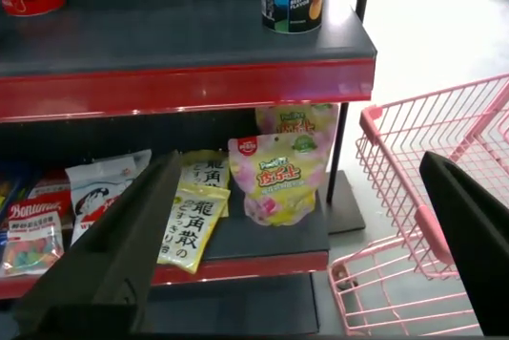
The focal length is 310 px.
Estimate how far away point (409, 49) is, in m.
2.186
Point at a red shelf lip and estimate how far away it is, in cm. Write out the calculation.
Location: (14, 99)
Edge pixels: (171, 68), (174, 111)
Size in pixels = √((174 - 171)² + (111 - 68)²) = 43 px
Real size ≈ 3.9 cm
Depth = focal length · real size / size in pixels = 310 · 3.9 / 43 = 28.1 cm
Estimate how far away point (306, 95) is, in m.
0.299
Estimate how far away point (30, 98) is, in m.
0.289
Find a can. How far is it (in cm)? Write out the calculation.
Location: (292, 15)
Edge pixels: (263, 16), (321, 16)
Size in pixels = 321 - 263 = 58 px
Real size ≈ 5.8 cm
Depth = focal length · real size / size in pixels = 310 · 5.8 / 58 = 31.0 cm
